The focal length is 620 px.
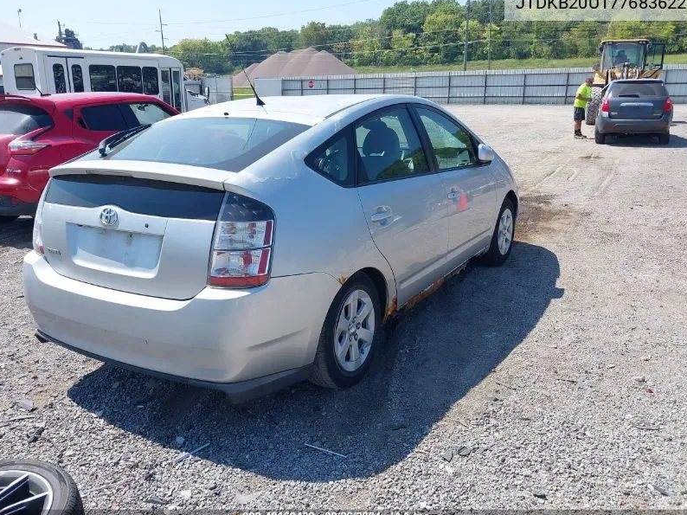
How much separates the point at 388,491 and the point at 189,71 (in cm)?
4208

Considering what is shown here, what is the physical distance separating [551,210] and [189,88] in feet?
77.8

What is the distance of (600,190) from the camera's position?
32.3ft

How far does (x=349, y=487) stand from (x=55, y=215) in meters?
2.19

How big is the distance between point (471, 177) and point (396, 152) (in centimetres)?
110

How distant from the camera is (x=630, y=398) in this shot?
3.67m

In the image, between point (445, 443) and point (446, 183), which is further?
point (446, 183)

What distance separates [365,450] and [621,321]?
264 cm

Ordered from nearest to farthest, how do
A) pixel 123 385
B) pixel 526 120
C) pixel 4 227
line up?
pixel 123 385
pixel 4 227
pixel 526 120

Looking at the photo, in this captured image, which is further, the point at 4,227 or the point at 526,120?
the point at 526,120

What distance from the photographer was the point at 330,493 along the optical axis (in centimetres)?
288

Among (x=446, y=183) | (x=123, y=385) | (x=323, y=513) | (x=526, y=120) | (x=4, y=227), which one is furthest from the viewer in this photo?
(x=526, y=120)

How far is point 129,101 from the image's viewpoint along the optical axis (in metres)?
8.27

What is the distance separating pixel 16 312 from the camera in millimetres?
5031

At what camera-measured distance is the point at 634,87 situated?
15494mm

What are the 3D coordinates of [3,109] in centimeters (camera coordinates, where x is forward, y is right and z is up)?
(756, -418, 182)

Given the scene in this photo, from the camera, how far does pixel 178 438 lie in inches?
131

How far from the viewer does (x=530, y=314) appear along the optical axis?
16.2 ft

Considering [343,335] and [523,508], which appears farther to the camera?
[343,335]

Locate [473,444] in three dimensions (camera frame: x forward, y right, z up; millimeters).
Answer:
(3232, 678, -973)

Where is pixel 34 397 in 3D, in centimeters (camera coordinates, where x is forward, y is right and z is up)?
(370, -185, -84)

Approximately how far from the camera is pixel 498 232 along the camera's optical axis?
19.6ft

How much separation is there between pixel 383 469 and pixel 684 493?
1380 millimetres
